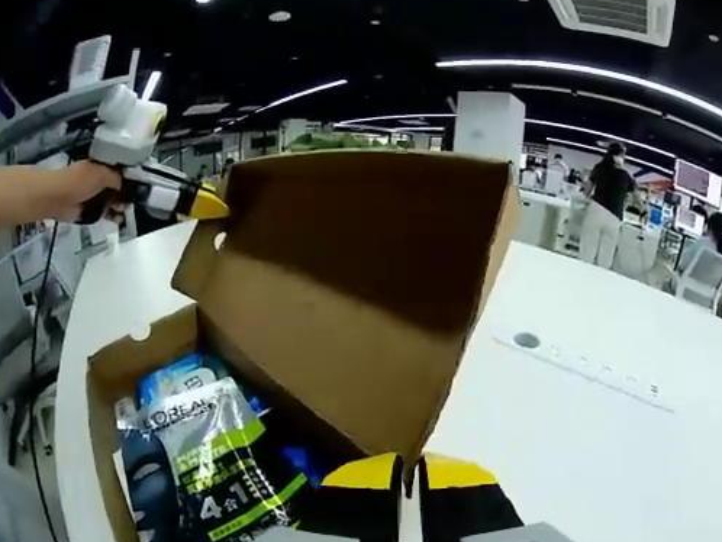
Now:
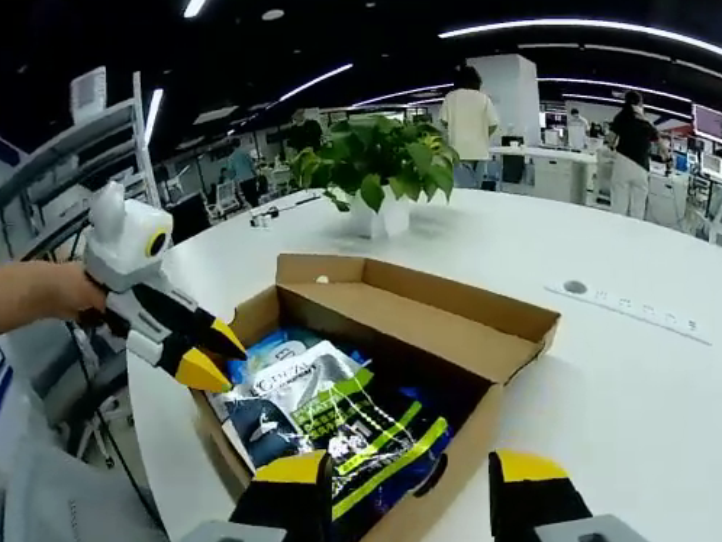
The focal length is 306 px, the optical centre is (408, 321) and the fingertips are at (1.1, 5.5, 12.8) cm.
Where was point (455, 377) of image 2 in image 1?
[343, 451]
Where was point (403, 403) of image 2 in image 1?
[288, 472]
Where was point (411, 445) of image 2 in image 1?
[287, 525]
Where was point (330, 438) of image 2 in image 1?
[205, 497]
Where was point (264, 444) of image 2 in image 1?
[145, 485]
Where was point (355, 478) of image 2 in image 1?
out of view
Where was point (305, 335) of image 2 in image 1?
[216, 364]
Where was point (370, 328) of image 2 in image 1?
[267, 375]
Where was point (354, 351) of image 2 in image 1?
[254, 396]
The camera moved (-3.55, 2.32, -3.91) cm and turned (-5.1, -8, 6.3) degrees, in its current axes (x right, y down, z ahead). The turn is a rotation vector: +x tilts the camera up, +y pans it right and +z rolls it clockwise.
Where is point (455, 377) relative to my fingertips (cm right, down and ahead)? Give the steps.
Match in image 1: (343, 451)
Lens distortion: too large to triangulate
Estimated depth ≈ 20.9 cm
Right of the camera = (x − centre x) × depth / focal length = (455 − 408) × 20.9 / 306 = 3.2 cm
Down from the camera = (y − centre y) × depth / focal length = (377 − 321) × 20.9 / 306 = 3.8 cm
Offset = (right, down, depth) − fingertips = (3.2, 3.8, 20.9) − (1.1, 5.5, 12.8) = (2.1, -1.7, 8.1) cm
Between the fingers? no
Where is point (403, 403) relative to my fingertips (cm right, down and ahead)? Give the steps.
Match in image 1: (288, 472)
Lens distortion: too large to triangulate
Estimated depth ≈ 21.0 cm
Right of the camera ≈ -0.4 cm
Down from the camera ≈ 5.8 cm
Offset = (right, down, depth) − fingertips = (-0.4, 5.8, 21.0) − (1.1, 5.5, 12.8) = (-1.5, 0.3, 8.2) cm
Between the fingers? no
